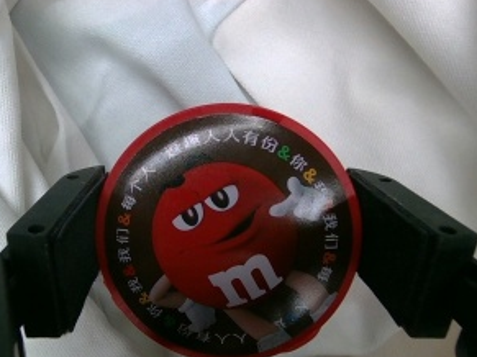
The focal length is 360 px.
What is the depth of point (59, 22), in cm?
15.4
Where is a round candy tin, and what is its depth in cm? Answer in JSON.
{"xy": [228, 220], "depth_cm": 8.6}
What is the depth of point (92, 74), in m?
0.16
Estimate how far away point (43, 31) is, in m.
0.15
